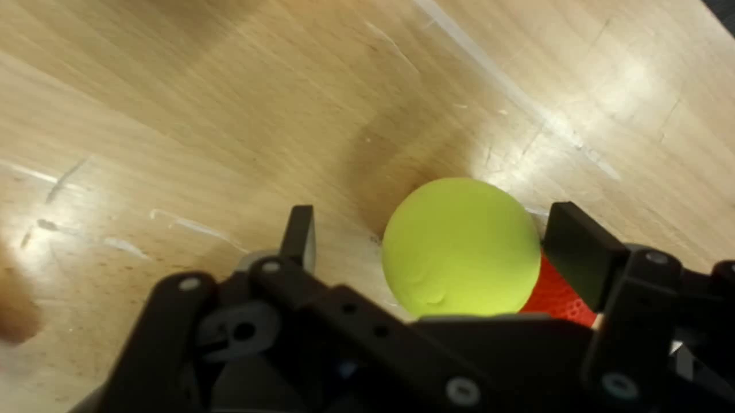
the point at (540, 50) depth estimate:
0.18 m
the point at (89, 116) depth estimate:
0.16 m
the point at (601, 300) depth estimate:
0.13 m
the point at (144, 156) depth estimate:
0.17 m
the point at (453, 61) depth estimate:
0.17 m
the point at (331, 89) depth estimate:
0.17 m
